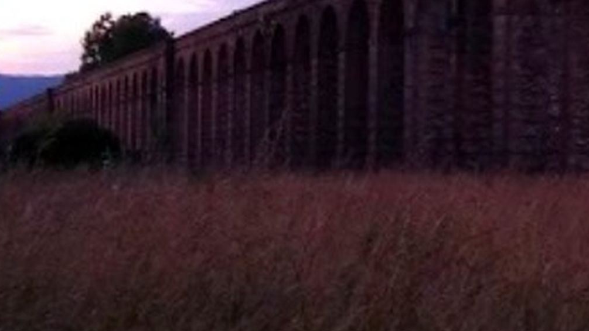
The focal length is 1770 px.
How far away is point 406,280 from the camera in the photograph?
18.7 ft

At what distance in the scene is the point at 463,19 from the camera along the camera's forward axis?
3103 centimetres

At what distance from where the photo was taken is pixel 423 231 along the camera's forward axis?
7.15m

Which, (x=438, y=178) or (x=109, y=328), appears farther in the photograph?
(x=438, y=178)

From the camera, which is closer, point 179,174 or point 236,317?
point 236,317

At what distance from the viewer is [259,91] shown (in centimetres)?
4689

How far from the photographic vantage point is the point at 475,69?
31484 millimetres

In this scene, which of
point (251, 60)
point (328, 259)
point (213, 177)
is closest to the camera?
point (328, 259)

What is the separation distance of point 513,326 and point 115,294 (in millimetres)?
1172

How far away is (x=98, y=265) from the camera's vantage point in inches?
221

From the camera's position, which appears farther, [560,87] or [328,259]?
[560,87]

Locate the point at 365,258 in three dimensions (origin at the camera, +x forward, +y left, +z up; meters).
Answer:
(6.24, -0.25, -0.33)

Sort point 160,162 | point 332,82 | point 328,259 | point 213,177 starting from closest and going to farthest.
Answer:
point 328,259 → point 213,177 → point 160,162 → point 332,82

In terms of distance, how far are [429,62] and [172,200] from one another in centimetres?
2530

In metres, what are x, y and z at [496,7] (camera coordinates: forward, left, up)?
(28.68, -3.29, 2.57)

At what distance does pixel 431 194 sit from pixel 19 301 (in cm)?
471

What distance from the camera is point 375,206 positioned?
26.9 ft

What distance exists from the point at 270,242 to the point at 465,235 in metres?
1.13

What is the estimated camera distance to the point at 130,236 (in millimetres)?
6356

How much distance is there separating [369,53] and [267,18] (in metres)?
9.05

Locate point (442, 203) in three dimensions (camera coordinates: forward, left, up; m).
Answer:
(8.75, -0.73, -0.19)

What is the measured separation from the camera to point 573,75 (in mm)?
25967

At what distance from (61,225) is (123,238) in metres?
0.48
